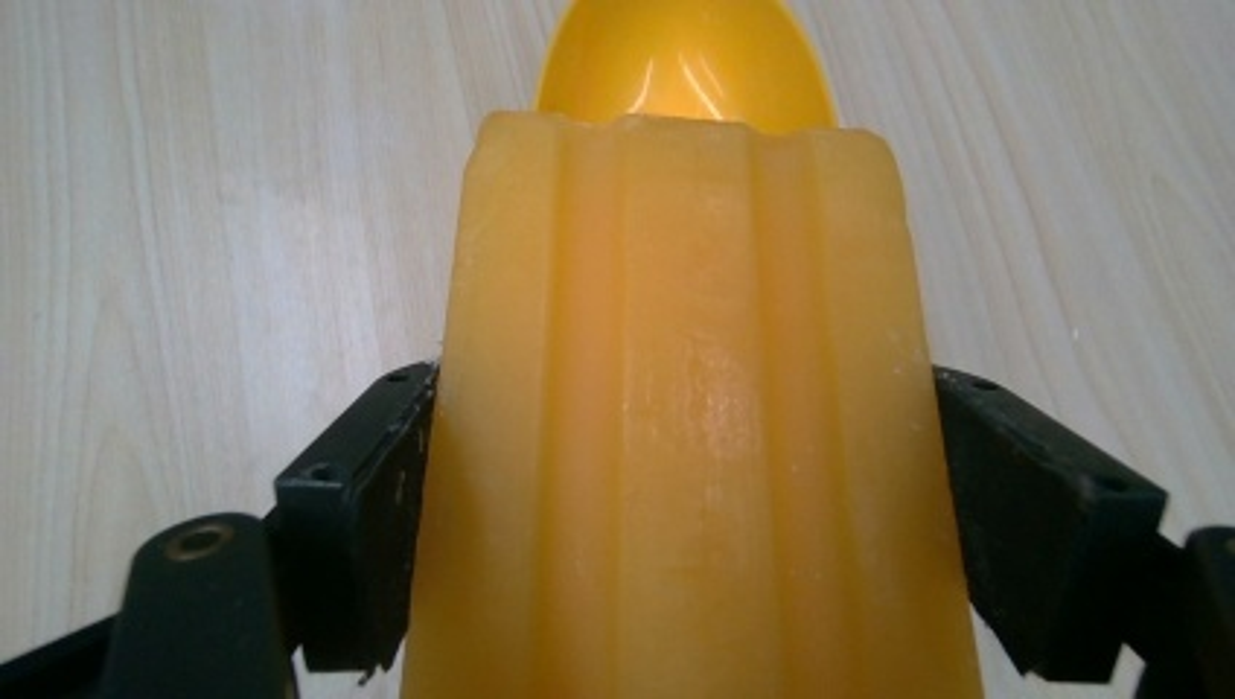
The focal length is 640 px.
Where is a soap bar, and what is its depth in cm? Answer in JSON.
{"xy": [688, 546], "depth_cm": 7.5}
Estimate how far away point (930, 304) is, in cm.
20.9
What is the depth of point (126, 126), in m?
0.209
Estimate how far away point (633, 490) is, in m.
0.077
